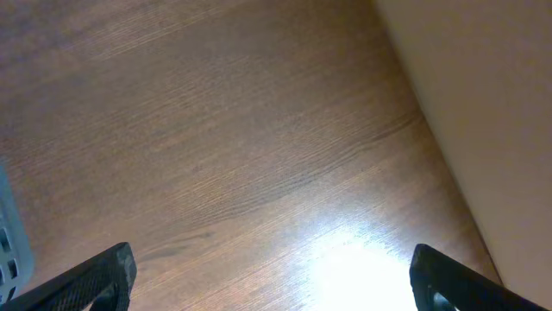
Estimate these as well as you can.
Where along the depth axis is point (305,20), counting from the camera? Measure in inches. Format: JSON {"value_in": 16.5}
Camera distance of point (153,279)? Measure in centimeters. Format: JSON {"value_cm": 37.1}
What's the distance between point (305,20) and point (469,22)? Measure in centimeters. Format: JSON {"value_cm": 21.0}
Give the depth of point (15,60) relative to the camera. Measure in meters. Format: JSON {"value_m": 0.355}
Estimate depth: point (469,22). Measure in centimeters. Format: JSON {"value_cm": 32.0}
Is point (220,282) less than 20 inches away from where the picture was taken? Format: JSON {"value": true}
